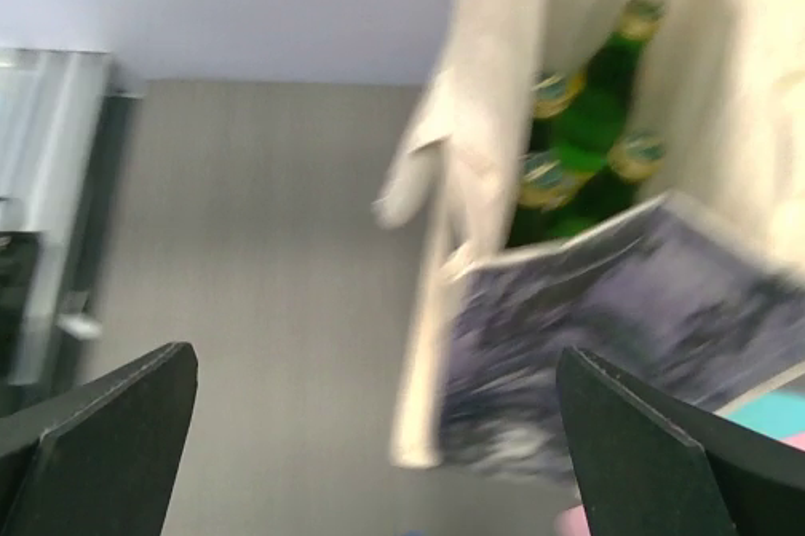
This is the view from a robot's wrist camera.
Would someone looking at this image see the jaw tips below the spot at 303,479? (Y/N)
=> N
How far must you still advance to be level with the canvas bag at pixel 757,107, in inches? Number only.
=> 6.5
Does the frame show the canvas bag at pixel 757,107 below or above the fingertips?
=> above
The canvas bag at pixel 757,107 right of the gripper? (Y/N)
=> Y
